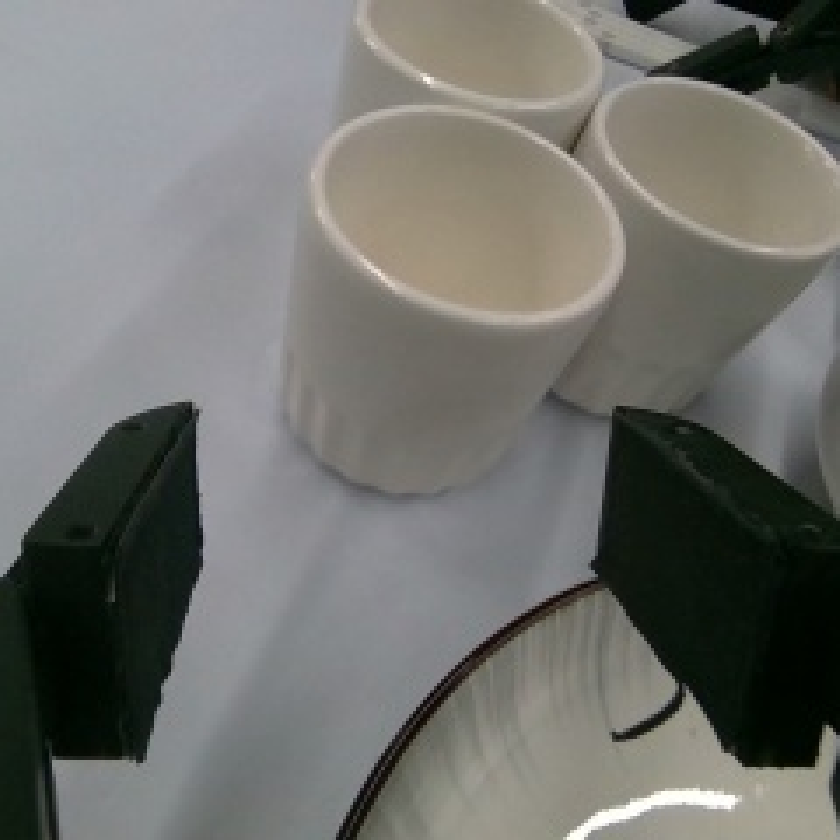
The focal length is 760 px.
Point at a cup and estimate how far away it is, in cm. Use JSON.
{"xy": [463, 236], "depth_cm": 18.0}
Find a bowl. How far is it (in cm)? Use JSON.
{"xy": [509, 761], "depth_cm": 13.0}
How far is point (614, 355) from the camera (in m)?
0.185
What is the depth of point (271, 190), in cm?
24.1
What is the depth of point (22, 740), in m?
0.053
